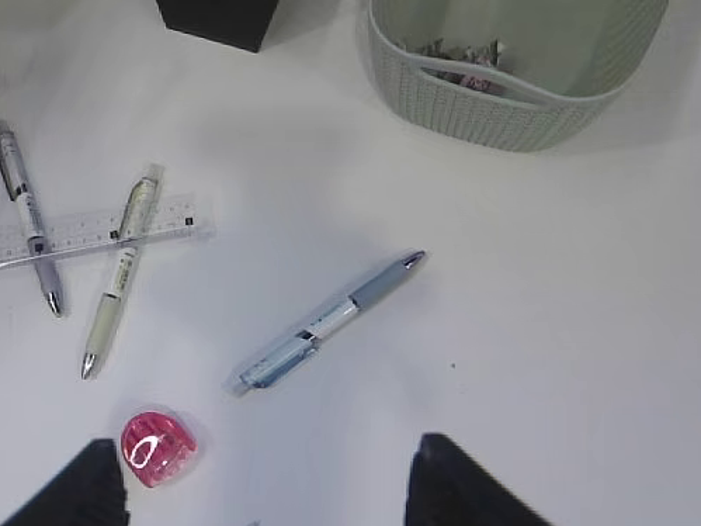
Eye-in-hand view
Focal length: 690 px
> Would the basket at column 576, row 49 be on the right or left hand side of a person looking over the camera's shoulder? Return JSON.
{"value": "right"}
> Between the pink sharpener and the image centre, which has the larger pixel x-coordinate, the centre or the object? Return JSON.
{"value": "the centre"}
